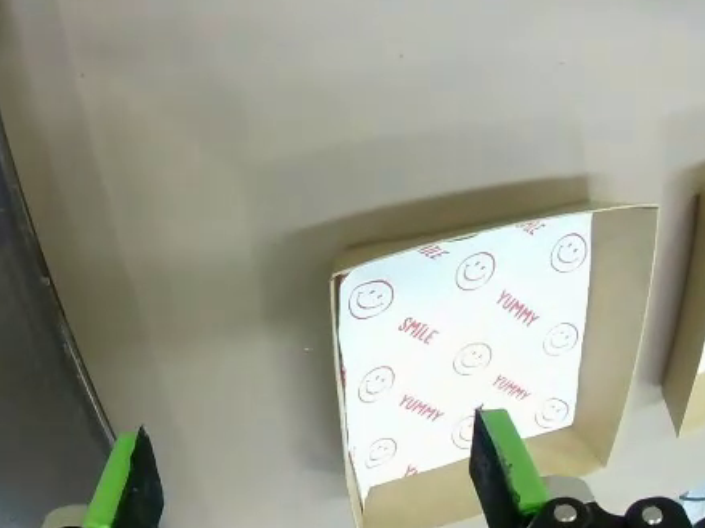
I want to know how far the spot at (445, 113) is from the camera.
roughly 198 millimeters

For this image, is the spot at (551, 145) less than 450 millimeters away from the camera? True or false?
true

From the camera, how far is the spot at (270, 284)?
roughly 210 millimeters

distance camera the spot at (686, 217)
roughly 249 millimeters

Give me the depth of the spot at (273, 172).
roughly 193 millimeters

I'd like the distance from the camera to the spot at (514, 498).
roughly 107 millimeters

